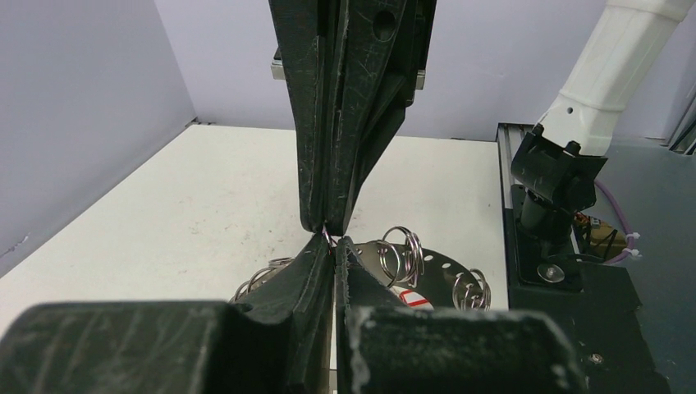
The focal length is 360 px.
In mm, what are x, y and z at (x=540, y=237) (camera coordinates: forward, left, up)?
(465, -256, -48)

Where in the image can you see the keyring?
[459, 292]

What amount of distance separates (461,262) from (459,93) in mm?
388

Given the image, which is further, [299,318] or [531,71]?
[531,71]

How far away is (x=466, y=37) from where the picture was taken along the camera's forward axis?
2.105 ft

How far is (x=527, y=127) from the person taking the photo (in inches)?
28.18

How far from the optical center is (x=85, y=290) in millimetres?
489

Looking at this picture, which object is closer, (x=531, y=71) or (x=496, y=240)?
(x=496, y=240)

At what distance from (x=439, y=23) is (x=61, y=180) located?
74.2 centimetres

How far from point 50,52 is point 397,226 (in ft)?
2.10

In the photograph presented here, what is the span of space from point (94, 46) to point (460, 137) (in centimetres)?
74.0

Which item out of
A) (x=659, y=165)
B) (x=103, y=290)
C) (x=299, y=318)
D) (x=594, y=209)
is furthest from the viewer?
(x=659, y=165)

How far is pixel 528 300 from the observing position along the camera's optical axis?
0.41m

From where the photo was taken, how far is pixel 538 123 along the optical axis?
0.41 meters

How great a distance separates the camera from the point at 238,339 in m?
0.04

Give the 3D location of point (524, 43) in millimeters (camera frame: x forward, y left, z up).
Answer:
(623, -315, 279)

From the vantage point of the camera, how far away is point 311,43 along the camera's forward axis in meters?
0.13

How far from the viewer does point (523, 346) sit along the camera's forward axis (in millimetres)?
31
